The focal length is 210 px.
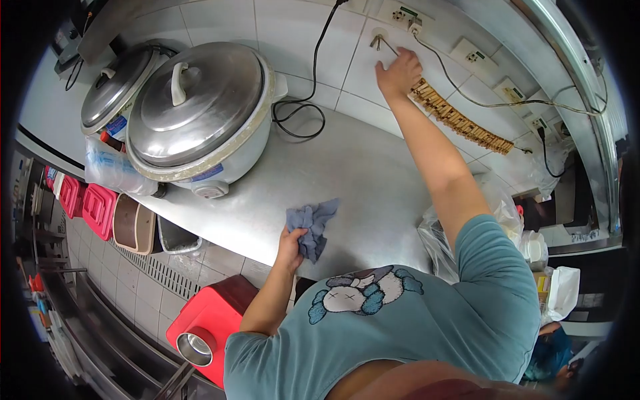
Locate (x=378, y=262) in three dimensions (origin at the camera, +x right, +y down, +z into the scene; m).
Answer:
(0.179, 0.206, 0.644)

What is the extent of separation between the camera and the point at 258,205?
2.036 feet

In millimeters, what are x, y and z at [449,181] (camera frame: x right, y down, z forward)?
(206, -31, 292)

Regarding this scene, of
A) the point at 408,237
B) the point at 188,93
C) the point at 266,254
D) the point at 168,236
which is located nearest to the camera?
the point at 188,93

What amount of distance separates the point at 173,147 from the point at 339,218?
1.692 feet

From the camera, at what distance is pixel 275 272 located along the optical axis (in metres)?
0.467

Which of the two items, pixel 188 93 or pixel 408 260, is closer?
pixel 188 93

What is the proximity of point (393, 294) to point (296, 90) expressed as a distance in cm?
69.7

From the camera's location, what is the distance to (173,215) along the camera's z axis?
0.555 metres

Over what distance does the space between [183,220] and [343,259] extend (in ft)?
1.785

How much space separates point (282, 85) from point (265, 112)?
130 mm

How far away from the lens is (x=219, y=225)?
0.588m

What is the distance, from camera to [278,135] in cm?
69.5

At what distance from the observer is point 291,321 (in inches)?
10.54

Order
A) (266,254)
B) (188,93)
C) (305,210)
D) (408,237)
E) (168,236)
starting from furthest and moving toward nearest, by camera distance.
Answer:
1. (168,236)
2. (408,237)
3. (266,254)
4. (305,210)
5. (188,93)

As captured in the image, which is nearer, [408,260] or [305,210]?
[305,210]

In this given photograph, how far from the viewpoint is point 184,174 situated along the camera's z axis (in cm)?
35.2

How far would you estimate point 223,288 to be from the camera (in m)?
0.831

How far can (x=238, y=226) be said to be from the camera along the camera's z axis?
1.968 feet

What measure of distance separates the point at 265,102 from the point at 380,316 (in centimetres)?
45.5

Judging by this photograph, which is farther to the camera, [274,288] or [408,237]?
[408,237]

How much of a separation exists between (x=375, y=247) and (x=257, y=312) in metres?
0.422

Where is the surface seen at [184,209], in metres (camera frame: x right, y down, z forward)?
(-0.469, 0.031, 0.571)
